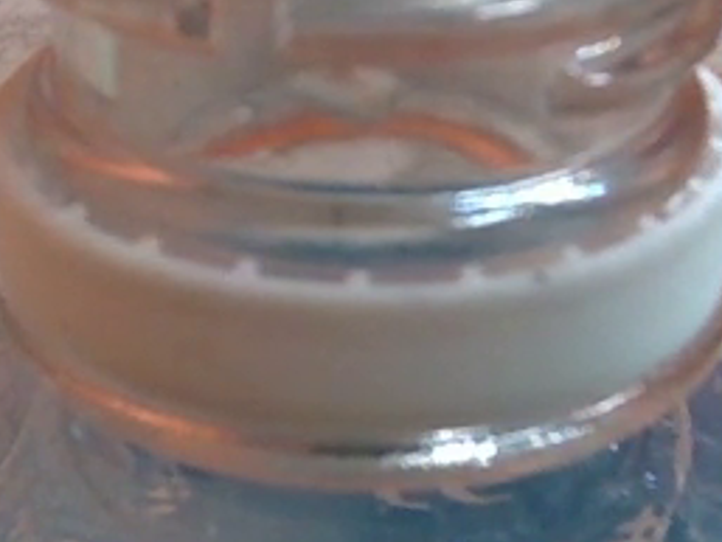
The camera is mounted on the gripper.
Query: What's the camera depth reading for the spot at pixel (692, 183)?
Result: 32.6 centimeters
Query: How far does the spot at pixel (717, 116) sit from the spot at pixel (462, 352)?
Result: 16.1 centimeters
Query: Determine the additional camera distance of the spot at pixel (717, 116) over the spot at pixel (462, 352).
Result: 10.9 centimeters
